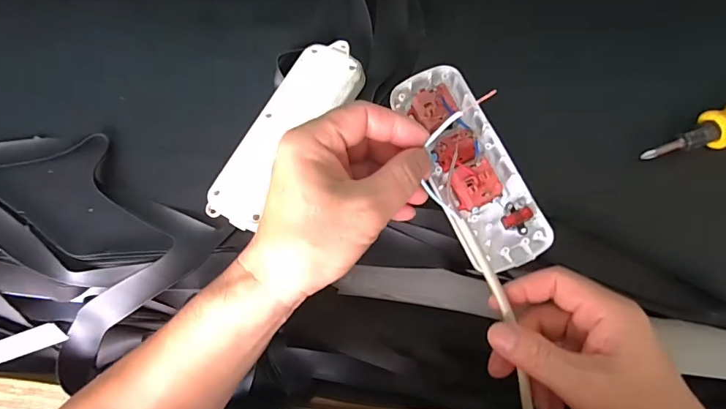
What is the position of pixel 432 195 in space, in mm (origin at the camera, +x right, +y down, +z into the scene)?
(44, -5, 272)

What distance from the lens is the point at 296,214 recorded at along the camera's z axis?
21.1 cm

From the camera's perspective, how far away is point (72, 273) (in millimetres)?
330

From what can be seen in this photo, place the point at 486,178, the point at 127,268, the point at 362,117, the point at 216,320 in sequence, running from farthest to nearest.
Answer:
the point at 127,268
the point at 486,178
the point at 362,117
the point at 216,320

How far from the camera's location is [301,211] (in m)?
0.211

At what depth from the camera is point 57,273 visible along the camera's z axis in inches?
12.99

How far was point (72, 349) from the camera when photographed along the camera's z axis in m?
0.358

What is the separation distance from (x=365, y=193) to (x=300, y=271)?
52 mm

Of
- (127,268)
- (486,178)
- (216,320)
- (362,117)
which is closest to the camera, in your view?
(216,320)

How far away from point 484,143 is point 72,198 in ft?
1.114

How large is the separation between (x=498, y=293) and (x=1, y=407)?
1.382ft

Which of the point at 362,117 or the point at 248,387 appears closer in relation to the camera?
the point at 362,117

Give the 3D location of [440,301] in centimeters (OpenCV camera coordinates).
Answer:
(6.1, 7.8, 33.7)

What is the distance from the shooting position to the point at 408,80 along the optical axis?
1.099ft

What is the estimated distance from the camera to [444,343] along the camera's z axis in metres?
0.334

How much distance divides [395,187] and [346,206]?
0.101ft

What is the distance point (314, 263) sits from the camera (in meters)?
0.212

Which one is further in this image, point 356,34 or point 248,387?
point 356,34

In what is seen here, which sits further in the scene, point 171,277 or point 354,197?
point 171,277

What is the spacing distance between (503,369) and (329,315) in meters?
0.134

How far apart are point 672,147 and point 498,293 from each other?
0.544 ft

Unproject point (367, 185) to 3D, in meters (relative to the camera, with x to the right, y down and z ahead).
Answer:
(0.002, -0.010, 0.223)

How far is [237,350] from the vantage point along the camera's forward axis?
228mm
